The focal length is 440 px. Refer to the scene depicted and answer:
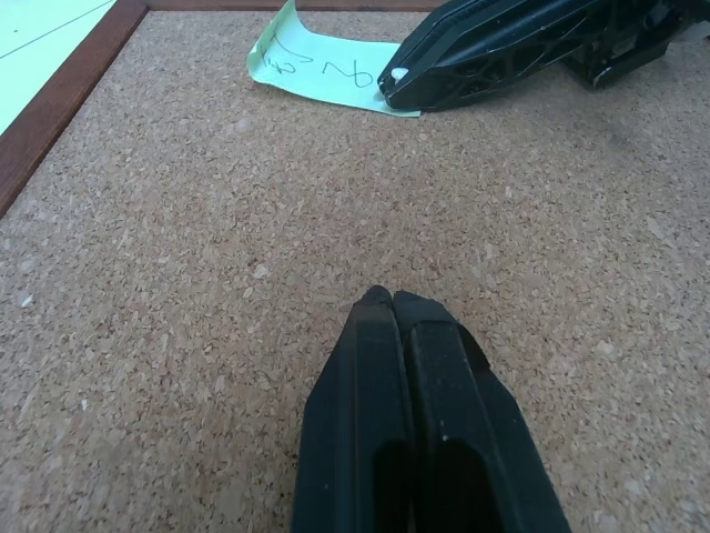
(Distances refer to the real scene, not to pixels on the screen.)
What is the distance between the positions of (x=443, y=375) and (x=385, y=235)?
2.43 inches

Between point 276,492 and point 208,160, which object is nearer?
point 276,492

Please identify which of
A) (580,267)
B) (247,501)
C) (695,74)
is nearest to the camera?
(247,501)

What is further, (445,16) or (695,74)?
(695,74)

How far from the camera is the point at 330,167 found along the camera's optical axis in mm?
140

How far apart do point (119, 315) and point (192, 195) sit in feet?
0.142

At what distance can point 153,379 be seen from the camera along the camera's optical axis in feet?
0.317

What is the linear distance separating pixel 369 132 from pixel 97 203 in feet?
0.294

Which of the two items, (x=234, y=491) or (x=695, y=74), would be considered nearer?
(x=234, y=491)

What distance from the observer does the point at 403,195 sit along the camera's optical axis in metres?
0.132

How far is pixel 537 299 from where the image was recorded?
0.109 m

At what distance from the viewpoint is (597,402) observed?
3.66 inches

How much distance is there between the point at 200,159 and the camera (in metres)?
0.143

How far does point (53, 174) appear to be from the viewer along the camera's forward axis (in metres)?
0.139

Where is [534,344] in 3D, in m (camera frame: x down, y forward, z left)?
(0.018, 0.101, -0.042)

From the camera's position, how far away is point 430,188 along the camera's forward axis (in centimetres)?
13.4

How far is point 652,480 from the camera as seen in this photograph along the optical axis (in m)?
0.084

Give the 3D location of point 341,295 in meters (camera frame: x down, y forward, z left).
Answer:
(0.007, 0.110, 0.003)

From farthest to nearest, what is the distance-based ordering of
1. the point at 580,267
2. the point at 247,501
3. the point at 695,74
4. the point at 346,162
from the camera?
the point at 695,74 > the point at 346,162 > the point at 580,267 > the point at 247,501

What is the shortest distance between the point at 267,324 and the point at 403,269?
37 mm

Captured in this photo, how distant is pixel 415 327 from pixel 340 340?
1.4 cm

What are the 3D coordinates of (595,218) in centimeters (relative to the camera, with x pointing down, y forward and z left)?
(-1.5, 12.6, -7.0)
